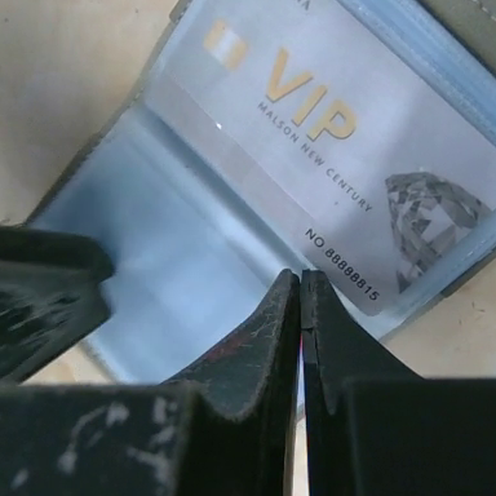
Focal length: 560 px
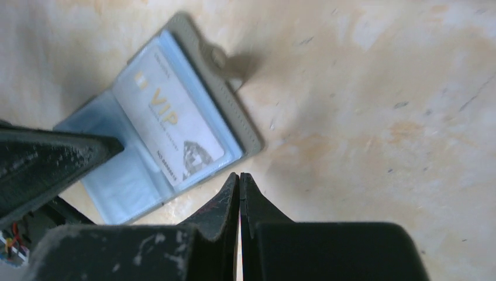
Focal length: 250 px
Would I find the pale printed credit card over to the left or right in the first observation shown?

Right

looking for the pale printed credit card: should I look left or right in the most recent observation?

Left

